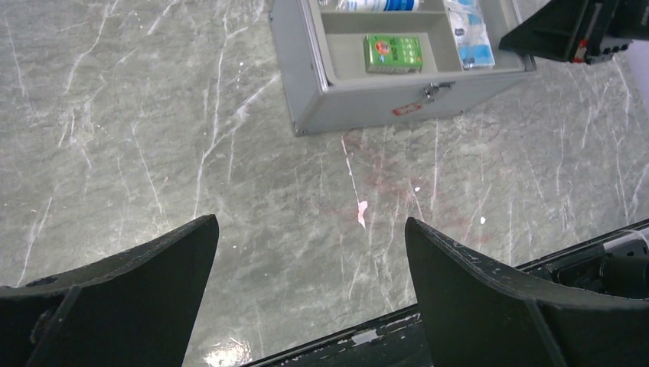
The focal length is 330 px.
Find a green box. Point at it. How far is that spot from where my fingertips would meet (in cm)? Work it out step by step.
Where the fingertips would meet: pixel (310, 224), depth ≈ 14.9 cm
Green box: pixel (392, 51), depth ≈ 32.8 cm
Forward = object depth − fingertip depth = 32.8 − 14.9 = 17.9 cm
Right of the fingertips ≈ 7.5 cm
Down from the fingertips ≈ -15.1 cm
Total distance = √(forward² + right² + down²) = √(17.9² + 7.5² + (-15.1)²) = 24.6 cm
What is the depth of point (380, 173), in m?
0.411
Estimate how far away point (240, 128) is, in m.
0.370
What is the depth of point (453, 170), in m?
0.445
